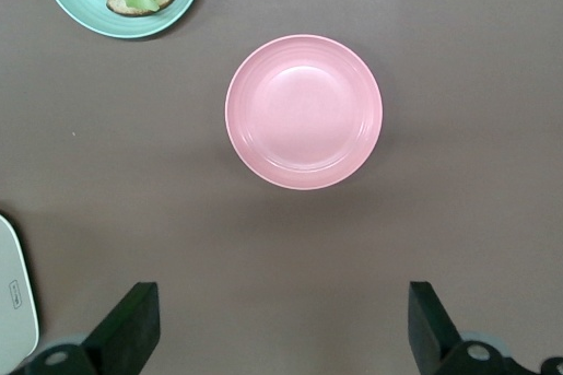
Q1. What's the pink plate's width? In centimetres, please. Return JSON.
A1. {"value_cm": 19.8}

